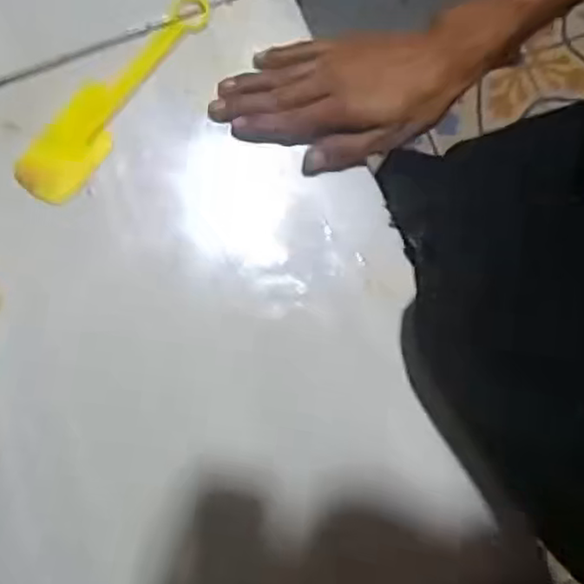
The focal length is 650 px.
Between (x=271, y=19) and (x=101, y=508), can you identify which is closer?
(x=101, y=508)

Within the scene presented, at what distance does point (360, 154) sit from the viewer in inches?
17.83

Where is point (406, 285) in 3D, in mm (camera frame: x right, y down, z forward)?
(77, -7, 465)

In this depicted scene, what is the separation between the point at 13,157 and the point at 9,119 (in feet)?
0.097

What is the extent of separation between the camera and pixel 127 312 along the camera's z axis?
0.458m

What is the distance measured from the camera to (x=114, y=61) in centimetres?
45.9

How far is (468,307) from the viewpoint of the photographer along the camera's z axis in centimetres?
45.7

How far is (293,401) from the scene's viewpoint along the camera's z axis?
0.458 meters

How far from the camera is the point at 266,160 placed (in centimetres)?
47.0

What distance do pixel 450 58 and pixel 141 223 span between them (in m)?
0.240

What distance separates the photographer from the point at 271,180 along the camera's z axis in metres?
0.471

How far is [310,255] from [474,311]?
11.6cm

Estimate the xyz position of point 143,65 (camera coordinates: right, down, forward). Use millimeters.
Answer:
(-111, -170, 460)

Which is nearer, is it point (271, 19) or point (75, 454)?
point (75, 454)

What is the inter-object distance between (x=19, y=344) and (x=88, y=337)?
4.8 cm

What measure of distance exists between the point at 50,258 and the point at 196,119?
148mm

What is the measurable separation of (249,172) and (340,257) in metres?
0.091

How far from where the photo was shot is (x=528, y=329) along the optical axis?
448 millimetres

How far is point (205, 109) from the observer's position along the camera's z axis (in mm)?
468

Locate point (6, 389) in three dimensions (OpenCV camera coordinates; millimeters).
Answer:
(-195, 66, 425)
